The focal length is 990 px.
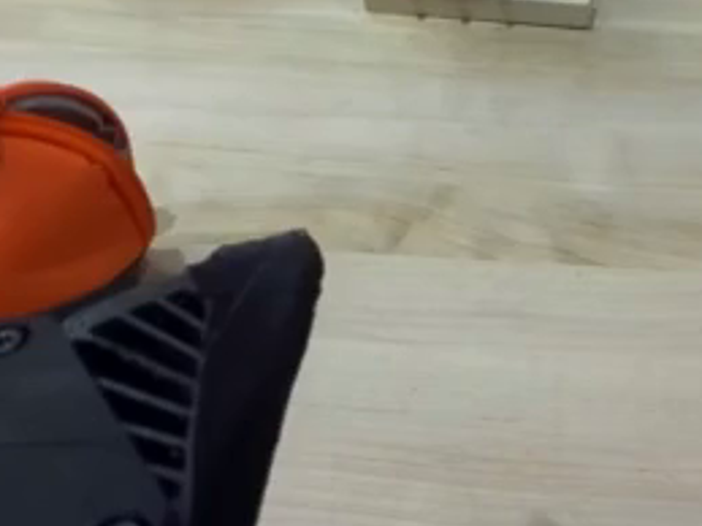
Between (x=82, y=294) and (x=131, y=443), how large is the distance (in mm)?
260

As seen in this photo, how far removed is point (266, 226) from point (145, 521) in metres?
0.312

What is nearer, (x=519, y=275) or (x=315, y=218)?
(x=519, y=275)

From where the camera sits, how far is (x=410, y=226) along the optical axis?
42.1 centimetres

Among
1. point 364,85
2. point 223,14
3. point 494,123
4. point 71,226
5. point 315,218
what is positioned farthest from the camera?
point 223,14

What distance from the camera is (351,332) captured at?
383 millimetres

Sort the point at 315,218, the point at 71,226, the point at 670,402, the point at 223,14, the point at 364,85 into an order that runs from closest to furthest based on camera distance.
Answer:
1. the point at 670,402
2. the point at 71,226
3. the point at 315,218
4. the point at 364,85
5. the point at 223,14

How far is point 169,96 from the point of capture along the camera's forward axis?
0.512 metres

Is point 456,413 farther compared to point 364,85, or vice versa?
point 364,85

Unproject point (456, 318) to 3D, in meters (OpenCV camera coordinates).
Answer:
(0.041, 0.021, 0.382)

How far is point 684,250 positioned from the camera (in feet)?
1.277

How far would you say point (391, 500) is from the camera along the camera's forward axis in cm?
33.1

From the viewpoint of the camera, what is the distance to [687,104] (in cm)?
45.8

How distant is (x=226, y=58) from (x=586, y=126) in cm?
19.5

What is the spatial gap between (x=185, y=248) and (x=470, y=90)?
0.158 metres

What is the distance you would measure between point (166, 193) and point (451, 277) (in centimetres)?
13.7

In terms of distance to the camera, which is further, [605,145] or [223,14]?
[223,14]

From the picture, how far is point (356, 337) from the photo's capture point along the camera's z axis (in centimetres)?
38.2

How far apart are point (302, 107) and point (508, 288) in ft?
0.523

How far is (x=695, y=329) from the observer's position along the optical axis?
360 mm

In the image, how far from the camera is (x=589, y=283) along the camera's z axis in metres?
0.384

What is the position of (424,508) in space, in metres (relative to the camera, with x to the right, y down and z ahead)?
(0.024, 0.078, 0.326)

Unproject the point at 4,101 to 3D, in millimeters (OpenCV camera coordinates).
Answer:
(-117, -57, 366)
